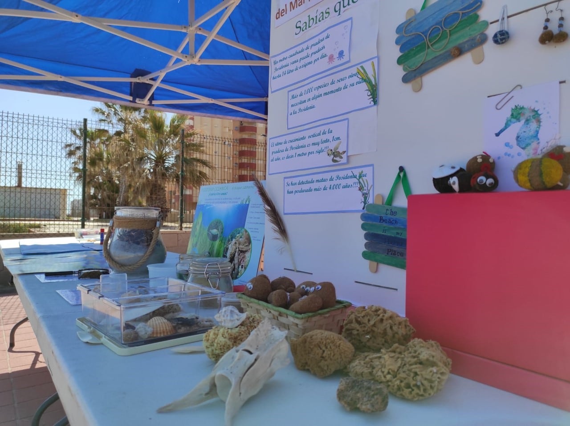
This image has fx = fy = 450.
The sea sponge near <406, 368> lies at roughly fifty-five centimetres from the camera.
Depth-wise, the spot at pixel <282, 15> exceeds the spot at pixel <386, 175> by twenty-seven centimetres.
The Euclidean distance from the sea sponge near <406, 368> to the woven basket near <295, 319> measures eighteen centimetres.
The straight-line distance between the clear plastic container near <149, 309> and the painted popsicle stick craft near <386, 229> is forty-four centimetres.
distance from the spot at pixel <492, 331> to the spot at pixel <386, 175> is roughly thirty-five centimetres
